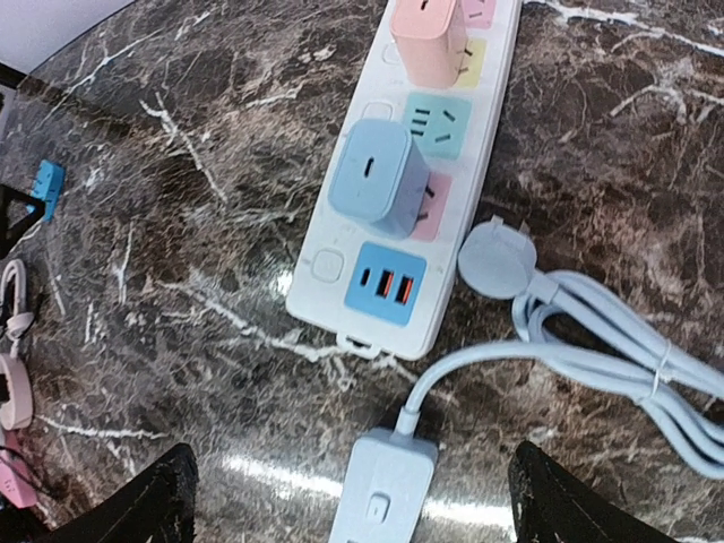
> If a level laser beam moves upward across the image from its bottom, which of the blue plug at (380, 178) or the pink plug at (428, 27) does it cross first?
the blue plug
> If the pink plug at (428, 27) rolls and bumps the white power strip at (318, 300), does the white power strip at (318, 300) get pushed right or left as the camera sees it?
left
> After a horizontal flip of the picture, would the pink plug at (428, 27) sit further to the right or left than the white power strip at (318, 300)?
left
